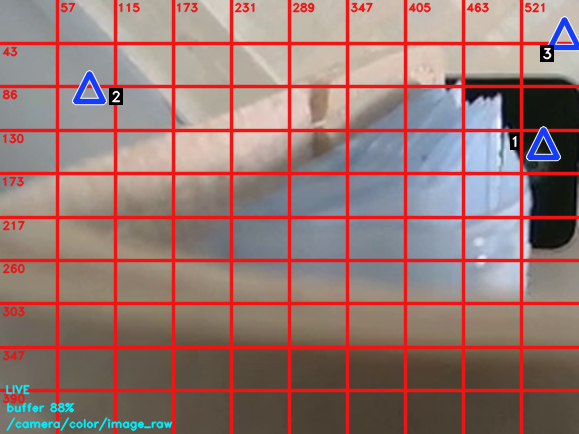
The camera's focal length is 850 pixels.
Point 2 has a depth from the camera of 81.9 centimetres.
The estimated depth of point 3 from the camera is 72.6 centimetres.
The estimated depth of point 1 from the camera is 20.1 centimetres.
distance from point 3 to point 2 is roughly 42.5 centimetres
